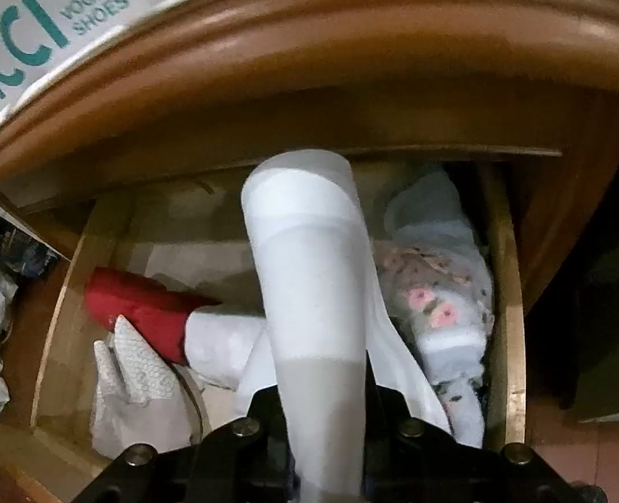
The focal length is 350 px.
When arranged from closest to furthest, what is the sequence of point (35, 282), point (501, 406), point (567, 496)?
1. point (567, 496)
2. point (501, 406)
3. point (35, 282)

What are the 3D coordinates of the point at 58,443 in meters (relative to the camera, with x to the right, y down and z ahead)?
(-0.208, 0.153, 0.200)

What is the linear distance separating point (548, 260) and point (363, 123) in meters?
0.15

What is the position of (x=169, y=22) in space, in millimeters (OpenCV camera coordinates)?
(-38, -62, 75)

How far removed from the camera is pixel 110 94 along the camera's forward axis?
0.09 meters

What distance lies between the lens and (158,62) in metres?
0.08

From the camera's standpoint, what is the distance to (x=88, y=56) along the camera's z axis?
0.280 ft

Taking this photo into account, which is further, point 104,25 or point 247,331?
point 247,331

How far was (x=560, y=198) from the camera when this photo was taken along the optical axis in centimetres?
13.6

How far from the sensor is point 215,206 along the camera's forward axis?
1.146 feet

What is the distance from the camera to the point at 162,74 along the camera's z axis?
8.1 centimetres

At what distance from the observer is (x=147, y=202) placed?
375mm

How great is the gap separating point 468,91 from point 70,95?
13.8 cm

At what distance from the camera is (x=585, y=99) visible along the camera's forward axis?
8.7cm

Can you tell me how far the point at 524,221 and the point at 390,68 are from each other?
149 mm

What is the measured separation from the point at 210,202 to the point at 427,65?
317mm

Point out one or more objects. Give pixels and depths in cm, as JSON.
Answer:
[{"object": "open drawer", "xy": [513, 328], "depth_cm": 15.3}]

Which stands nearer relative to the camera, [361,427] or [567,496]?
[567,496]
